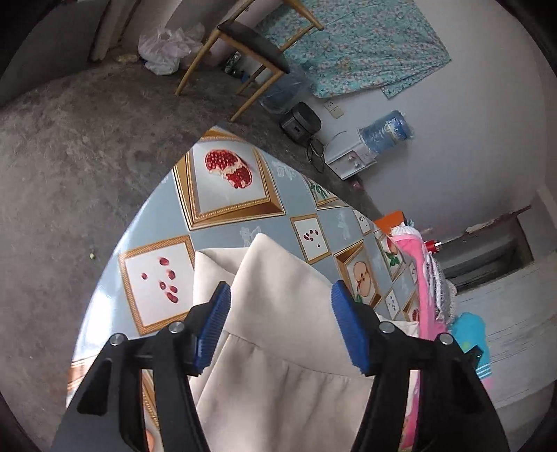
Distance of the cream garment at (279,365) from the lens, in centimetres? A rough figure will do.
The cream garment at (279,365) is at a depth of 14cm.

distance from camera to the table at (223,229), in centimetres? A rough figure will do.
Looking through the camera, the table at (223,229) is about 20cm away.

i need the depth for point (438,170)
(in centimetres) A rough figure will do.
From the viewpoint of this photo, point (438,170) is 161cm away.

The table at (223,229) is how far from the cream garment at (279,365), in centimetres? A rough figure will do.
A string stretched from the cream garment at (279,365) to the table at (223,229) would measure 13cm.

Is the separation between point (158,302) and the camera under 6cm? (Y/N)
N.

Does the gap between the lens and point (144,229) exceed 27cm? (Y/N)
N.

